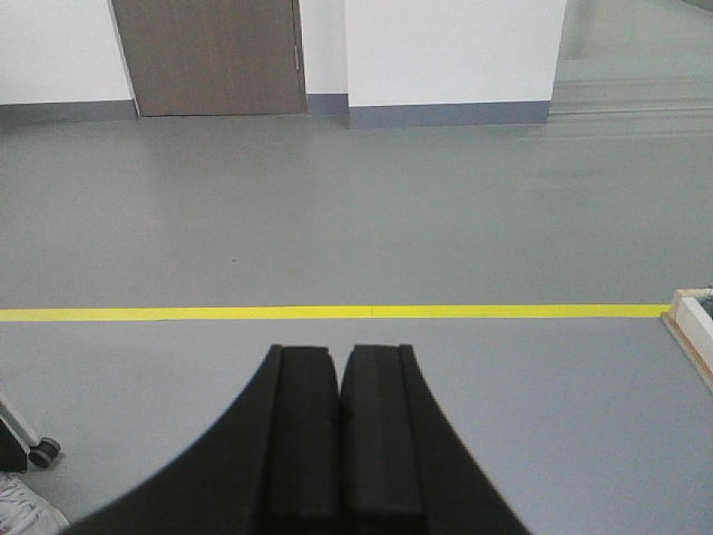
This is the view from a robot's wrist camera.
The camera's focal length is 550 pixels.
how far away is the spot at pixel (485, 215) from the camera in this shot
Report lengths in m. Somewhere near 1.93 meters.
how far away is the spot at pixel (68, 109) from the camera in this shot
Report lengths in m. Somewhere near 2.97 meters.
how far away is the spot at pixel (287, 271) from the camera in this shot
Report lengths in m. Somewhere near 1.70 meters.
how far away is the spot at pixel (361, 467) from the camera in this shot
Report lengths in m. Somewhere near 0.09 meters.
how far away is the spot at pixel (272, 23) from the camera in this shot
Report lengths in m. Somewhere near 2.71 meters.
